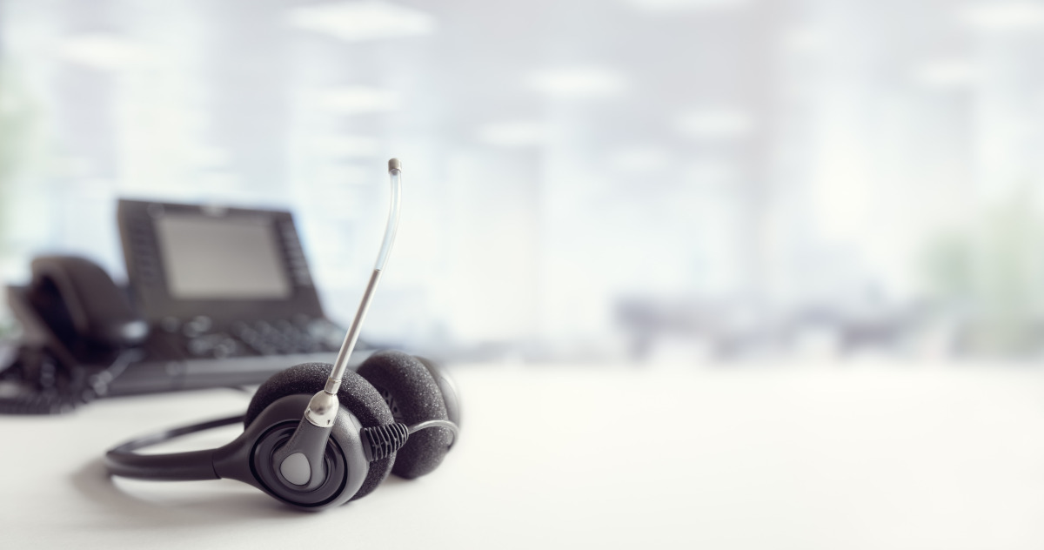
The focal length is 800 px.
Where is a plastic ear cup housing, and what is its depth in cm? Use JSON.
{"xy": [275, 434], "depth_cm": 29.5}
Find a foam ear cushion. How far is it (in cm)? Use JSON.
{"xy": [346, 397], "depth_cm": 30.1}
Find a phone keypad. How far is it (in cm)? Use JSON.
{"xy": [255, 337], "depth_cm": 64.3}
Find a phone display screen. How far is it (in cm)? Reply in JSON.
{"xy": [221, 258], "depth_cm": 69.4}
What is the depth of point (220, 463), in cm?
30.4
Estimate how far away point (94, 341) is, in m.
0.59
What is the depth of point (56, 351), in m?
0.61
